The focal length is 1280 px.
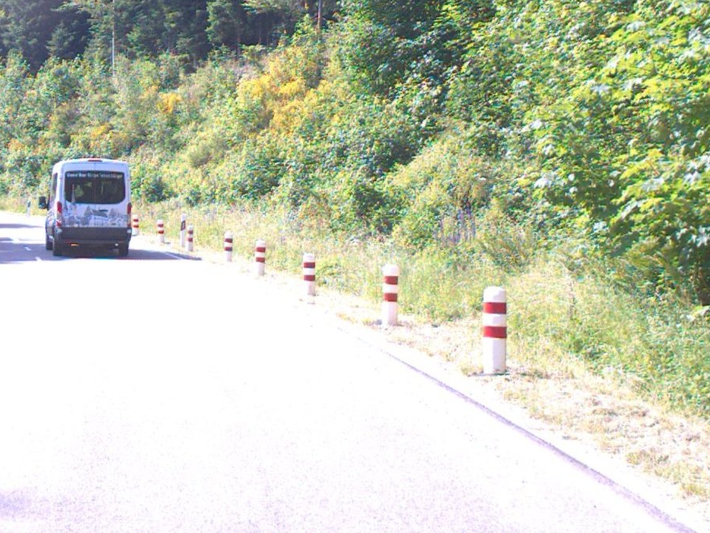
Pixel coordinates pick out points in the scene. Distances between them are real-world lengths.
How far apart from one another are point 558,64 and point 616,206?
27.7ft

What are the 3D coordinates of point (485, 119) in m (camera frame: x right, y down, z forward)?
(2.68, -2.92, 26.67)

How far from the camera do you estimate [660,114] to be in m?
11.2

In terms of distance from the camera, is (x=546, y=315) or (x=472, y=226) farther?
(x=472, y=226)

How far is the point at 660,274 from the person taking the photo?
14380 millimetres

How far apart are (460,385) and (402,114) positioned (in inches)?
945

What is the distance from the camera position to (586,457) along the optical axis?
8021mm

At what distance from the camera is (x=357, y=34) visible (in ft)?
132

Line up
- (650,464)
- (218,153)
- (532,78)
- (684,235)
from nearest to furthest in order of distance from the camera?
(650,464) < (684,235) < (532,78) < (218,153)

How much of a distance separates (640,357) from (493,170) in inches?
450

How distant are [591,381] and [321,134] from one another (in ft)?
115

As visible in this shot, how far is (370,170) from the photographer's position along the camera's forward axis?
112 ft

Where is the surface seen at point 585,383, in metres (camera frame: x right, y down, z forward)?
(1.88, 0.91, 10.82)

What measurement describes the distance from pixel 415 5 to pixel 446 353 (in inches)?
1122

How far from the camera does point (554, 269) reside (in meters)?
15.4

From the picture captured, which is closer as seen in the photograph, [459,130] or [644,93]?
[644,93]

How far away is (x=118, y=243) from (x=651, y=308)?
2078 centimetres

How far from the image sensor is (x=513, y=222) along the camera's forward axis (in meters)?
21.9

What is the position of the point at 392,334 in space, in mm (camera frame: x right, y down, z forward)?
(418, 750, 14918)

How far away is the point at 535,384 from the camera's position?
10903 millimetres

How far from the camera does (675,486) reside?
23.8 ft

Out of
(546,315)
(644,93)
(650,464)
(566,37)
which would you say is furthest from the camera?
(566,37)

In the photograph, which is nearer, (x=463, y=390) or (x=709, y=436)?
(x=709, y=436)
